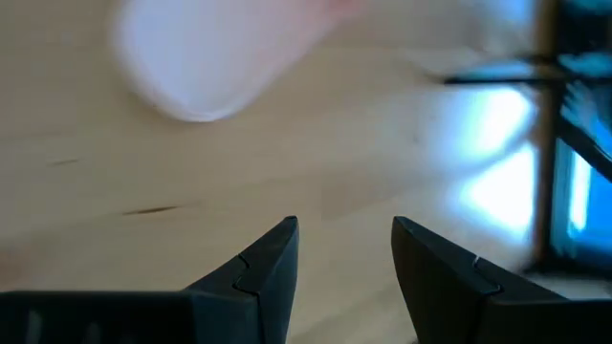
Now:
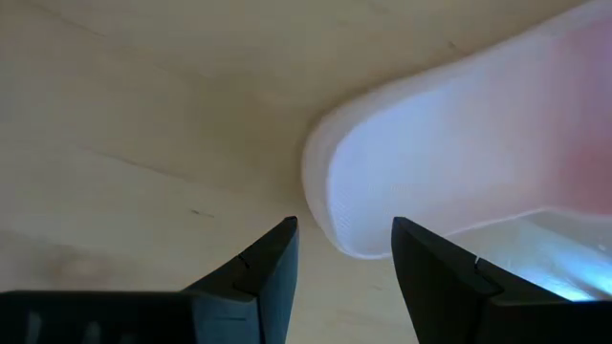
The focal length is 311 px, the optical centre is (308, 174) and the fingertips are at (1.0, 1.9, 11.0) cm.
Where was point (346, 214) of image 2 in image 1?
[176, 85]
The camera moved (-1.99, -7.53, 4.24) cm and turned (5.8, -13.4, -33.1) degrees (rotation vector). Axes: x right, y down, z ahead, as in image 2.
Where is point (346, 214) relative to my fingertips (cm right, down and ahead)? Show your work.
Same point in image 1: (176, 85)
Lens distortion: small
With the camera's turn undone = (176, 85) rotated by (-5.8, 13.4, 33.1) degrees = (309, 87)
Disparity in y = 87 - 214 = -127 px
Pixels from centre = 87 - 174 = -87 px
Depth = (focal length × move down - pixels from centre × move ahead) / disparity = (311 × (-7.53) - (-87) × 4.24) / (-127) = (-2341.83 - (-368.88)) / (-127) = -1972.95 / (-127) = 15.5 cm
Right of the camera = (x - centre x) × depth / focal length = (346 - 308) × 15.5 / 311 = 1.9 cm
Down from the camera = (y - centre y) × depth / focal length = (214 - 174) × 15.5 / 311 = 2.0 cm
From the fingertips = (right, down, depth) - fingertips = (1.9, 2.0, 15.5) - (1.0, 1.9, 11.0) = (0.9, 0.1, 4.5) cm
Would the fingertips close on that exact spot? no
